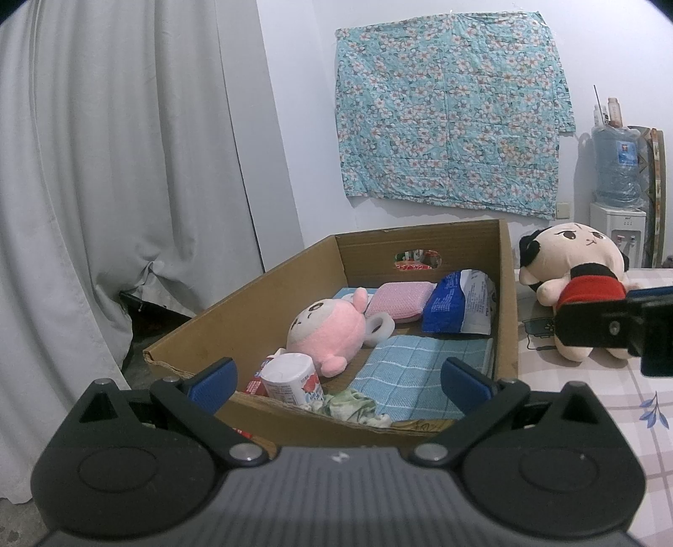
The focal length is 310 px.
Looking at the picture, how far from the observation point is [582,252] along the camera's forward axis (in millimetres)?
277

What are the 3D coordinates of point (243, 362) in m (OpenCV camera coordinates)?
(-0.101, 0.080, 0.320)

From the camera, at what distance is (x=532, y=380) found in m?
0.240

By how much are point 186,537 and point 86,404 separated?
0.196 feet

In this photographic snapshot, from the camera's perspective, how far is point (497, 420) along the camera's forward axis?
0.219ft

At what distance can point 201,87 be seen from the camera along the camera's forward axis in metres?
1.333

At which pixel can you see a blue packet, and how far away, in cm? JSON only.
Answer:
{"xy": [457, 305], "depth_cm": 33.8}

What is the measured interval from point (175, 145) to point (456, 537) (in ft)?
5.453

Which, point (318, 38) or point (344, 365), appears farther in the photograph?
point (318, 38)

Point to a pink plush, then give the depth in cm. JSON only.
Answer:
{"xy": [326, 330], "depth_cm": 30.7}

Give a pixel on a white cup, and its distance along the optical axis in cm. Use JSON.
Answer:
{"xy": [290, 379], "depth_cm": 24.5}

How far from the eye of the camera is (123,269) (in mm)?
1222

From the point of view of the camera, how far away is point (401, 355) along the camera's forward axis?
31.6cm

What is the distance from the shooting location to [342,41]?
156.6cm

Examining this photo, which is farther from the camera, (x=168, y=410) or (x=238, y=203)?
(x=238, y=203)

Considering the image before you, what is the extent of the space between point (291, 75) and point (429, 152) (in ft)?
2.892

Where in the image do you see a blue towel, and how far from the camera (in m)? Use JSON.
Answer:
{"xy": [417, 375], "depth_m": 0.286}

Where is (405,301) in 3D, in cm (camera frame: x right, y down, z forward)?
(8.8, 1.9, 41.2)

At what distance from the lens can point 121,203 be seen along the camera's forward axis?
1.149 metres

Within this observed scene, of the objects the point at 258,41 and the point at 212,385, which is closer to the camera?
the point at 212,385

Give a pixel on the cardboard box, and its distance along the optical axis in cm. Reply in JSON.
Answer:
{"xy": [507, 303], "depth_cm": 18.3}

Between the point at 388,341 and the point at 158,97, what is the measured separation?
1641 millimetres
